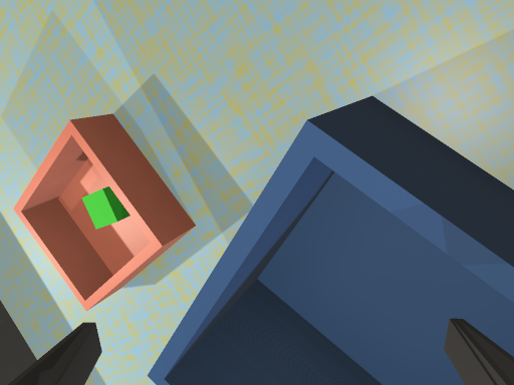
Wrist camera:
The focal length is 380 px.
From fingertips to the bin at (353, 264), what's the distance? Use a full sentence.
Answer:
The bin at (353, 264) sits 9.9 centimeters from the gripper's fingertips.
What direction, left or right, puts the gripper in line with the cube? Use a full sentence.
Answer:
Relative to my fingers, the cube is on my left.
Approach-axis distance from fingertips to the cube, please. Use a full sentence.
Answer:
Moving straight along its axis, the tool tip reaches the level of the cube after 12.9 centimeters.
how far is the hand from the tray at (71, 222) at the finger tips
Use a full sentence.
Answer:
The separation between the fingertips and the tray at (71, 222) measures 23.3 centimeters.
